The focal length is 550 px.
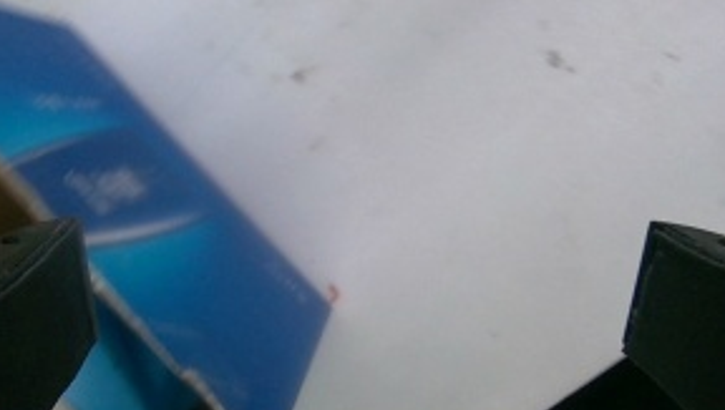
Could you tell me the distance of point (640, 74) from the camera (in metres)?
0.316

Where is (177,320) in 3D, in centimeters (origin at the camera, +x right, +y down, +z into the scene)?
(-7.1, 4.4, 20.2)

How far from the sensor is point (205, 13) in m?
0.322

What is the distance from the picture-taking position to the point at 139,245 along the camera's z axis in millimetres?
217

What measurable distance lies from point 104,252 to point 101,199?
0.032 m

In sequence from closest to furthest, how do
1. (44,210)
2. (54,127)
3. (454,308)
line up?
(44,210) → (54,127) → (454,308)

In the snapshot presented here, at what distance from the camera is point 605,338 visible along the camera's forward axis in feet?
1.128

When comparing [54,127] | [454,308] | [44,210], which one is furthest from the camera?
[454,308]

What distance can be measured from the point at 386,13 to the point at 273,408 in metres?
0.222

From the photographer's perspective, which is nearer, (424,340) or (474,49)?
(474,49)

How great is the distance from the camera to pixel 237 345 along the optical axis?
0.225 m

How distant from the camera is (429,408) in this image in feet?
1.178

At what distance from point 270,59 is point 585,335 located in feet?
0.830

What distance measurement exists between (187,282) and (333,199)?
0.424 feet

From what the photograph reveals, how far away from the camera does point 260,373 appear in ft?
0.738

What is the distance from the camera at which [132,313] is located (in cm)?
18.3

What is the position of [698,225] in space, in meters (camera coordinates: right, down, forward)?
(0.189, 0.012, 0.330)

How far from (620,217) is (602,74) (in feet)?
0.270

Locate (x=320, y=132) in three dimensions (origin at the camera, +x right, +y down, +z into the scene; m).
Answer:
(-0.026, -0.044, 0.330)

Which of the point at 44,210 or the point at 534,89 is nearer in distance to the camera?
the point at 44,210

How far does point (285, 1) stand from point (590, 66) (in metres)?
0.175

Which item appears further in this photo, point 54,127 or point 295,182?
point 295,182

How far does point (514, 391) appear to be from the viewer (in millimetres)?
354
